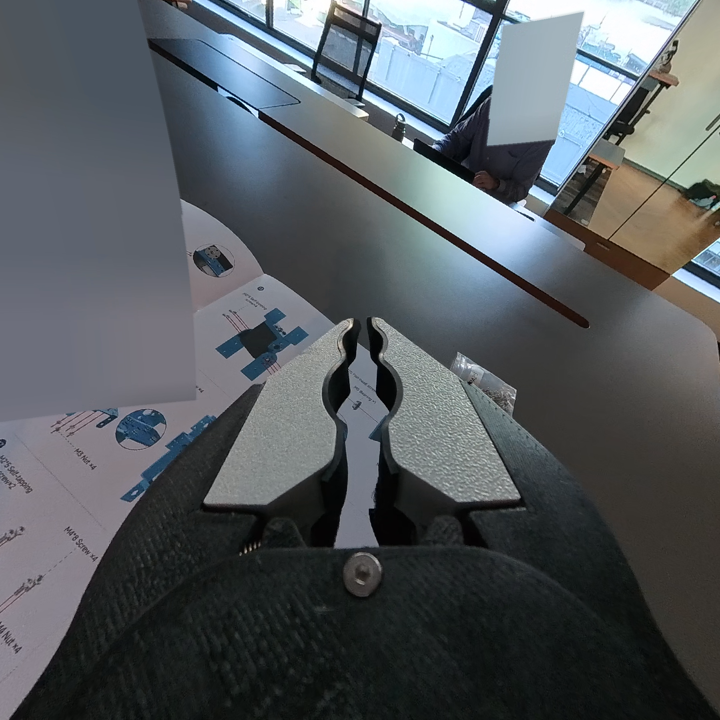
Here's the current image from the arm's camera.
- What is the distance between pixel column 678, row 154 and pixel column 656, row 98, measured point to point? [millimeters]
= 351
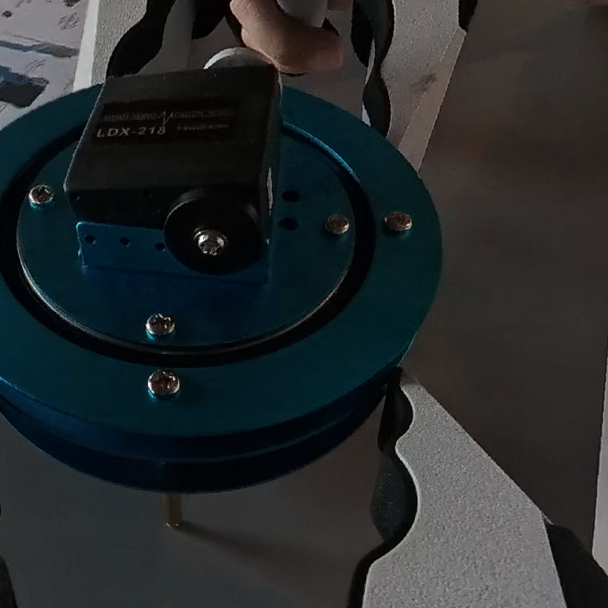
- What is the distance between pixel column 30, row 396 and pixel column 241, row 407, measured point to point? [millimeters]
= 41
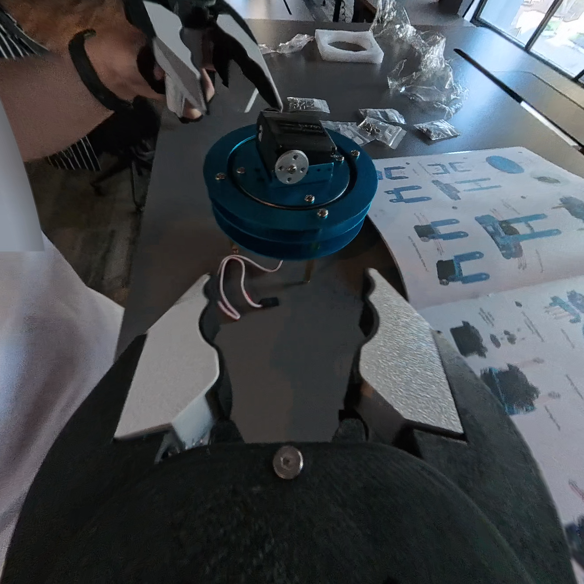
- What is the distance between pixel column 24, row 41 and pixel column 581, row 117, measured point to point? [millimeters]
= 2129
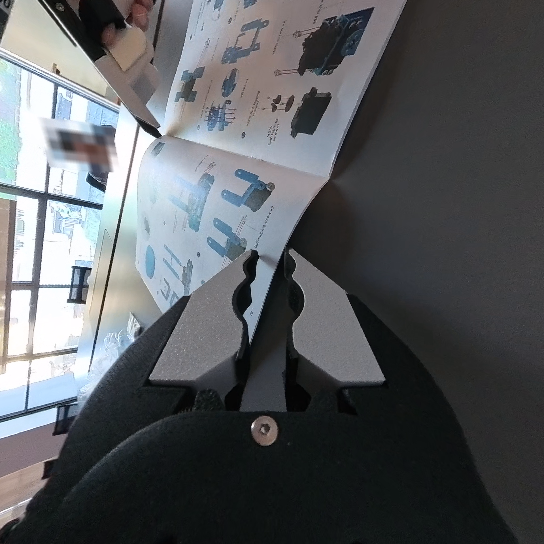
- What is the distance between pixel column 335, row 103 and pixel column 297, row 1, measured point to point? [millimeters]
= 93
